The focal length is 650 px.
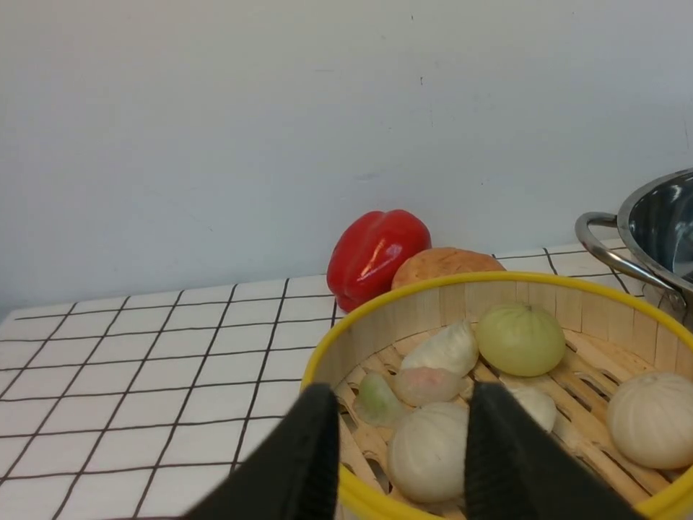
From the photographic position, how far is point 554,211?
1.936 ft

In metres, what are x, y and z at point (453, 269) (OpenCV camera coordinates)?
(0.077, 0.006, 0.463)

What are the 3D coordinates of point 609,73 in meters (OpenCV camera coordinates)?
(0.220, -0.157, 0.537)

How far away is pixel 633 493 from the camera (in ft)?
1.002

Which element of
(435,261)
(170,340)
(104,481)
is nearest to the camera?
(104,481)

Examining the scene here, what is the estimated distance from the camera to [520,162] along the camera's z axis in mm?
569

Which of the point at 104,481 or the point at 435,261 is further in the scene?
the point at 435,261

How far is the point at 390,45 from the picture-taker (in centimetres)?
52.5

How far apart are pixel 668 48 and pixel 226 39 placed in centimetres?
36.1

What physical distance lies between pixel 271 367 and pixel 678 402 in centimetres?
27.5

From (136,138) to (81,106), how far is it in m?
0.048

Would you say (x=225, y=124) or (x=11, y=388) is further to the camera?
(x=225, y=124)

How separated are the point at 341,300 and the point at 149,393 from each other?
0.156 metres

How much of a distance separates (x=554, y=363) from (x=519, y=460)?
0.314 metres

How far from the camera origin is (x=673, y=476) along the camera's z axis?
0.308 metres

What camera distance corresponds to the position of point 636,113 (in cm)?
55.3

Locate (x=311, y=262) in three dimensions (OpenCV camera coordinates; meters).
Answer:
(-0.032, 0.002, 0.609)

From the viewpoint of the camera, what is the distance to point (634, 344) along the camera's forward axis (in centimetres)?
38.6

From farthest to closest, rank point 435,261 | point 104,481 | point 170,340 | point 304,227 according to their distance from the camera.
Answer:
point 304,227, point 170,340, point 435,261, point 104,481

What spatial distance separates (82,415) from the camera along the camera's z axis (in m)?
0.445

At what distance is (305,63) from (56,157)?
225mm

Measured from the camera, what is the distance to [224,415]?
431 millimetres

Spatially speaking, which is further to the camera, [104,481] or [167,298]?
[167,298]
